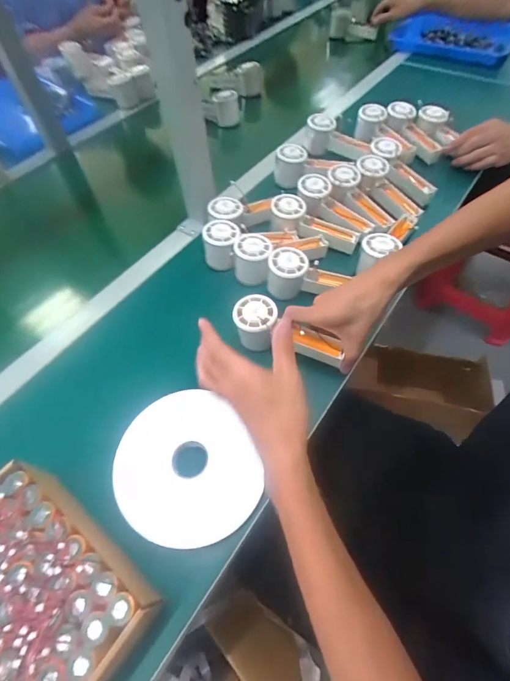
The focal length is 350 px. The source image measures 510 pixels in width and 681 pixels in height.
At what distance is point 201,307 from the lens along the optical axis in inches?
23.45

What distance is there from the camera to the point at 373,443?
54.2 cm

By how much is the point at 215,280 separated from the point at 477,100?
1.030 metres

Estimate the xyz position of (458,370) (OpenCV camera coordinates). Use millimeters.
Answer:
(703, 103, 1210)

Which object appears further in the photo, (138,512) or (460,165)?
(460,165)

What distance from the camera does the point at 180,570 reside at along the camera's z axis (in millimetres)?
343

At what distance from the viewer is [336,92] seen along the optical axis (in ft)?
3.827

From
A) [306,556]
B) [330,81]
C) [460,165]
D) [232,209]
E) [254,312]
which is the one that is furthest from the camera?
[330,81]

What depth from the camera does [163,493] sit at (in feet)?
1.240

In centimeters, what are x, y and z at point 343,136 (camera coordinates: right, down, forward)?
(17.6, -40.5, 69.7)

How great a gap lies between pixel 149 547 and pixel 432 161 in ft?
2.596

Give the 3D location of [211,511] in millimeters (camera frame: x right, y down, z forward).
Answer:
(-45, 179, 368)

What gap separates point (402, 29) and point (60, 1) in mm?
909

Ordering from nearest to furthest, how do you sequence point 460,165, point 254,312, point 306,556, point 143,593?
point 306,556, point 143,593, point 254,312, point 460,165

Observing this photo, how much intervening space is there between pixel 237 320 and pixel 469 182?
55.7 cm

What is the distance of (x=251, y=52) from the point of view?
1.101 m

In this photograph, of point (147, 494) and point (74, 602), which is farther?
point (147, 494)

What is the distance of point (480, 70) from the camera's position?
3.021 ft

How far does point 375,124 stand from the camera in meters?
0.702

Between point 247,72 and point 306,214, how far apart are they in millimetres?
551

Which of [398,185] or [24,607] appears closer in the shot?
[24,607]

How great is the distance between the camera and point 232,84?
0.907m

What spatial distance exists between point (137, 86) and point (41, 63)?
0.976 feet
